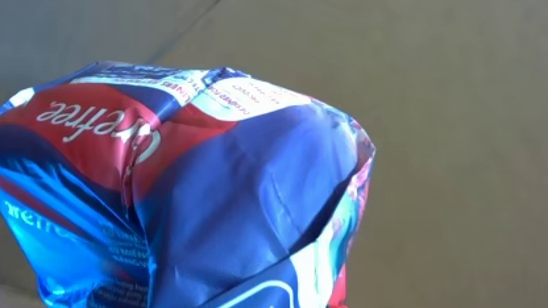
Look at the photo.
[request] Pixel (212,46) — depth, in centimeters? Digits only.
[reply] 22.3
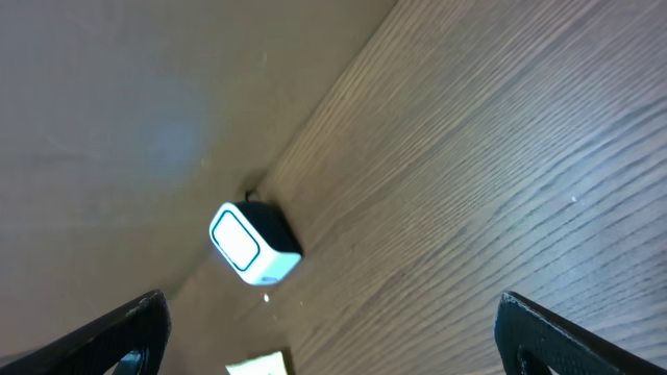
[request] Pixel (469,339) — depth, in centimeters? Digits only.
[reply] 33.7
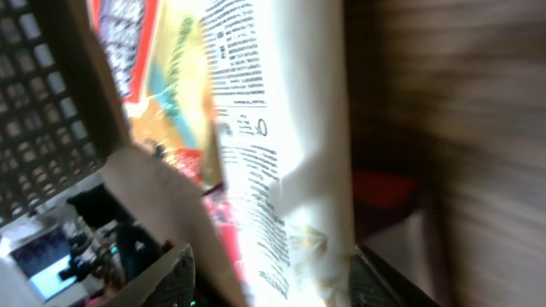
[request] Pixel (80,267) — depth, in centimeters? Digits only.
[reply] 235.6
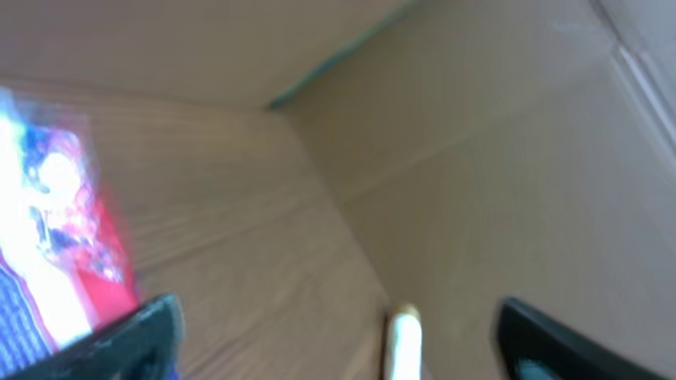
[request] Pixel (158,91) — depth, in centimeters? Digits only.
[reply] 34.5
